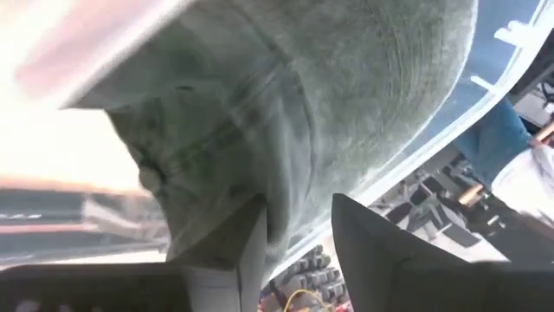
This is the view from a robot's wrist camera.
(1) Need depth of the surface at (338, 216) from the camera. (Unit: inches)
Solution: The depth is 3.8 inches.
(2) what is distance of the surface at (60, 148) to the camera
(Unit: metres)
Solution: It's about 0.198 metres away.
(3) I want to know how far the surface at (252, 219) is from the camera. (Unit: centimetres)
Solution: Looks like 8.0 centimetres.
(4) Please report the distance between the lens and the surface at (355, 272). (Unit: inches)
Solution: The depth is 3.3 inches.
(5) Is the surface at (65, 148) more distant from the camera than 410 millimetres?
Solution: no
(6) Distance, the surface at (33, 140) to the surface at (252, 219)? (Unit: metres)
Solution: Close to 0.186 metres.
